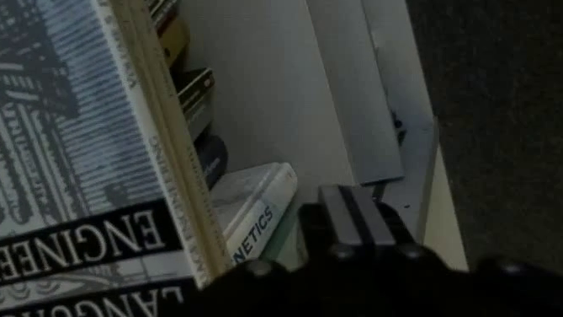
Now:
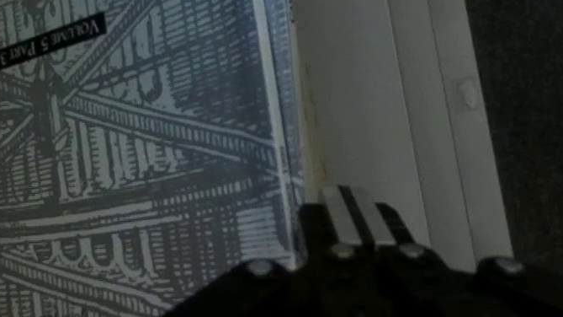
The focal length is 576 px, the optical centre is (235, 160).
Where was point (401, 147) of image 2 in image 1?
out of view
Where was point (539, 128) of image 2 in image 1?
out of view
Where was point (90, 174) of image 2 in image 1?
out of view
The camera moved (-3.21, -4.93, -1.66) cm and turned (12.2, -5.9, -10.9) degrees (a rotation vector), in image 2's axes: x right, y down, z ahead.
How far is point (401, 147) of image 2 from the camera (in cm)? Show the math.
Same point in image 1: out of view, so can't triangulate
Estimated depth: about 59.3 cm
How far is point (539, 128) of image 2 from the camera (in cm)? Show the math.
Same point in image 1: out of view, so can't triangulate
Estimated depth: about 124.2 cm
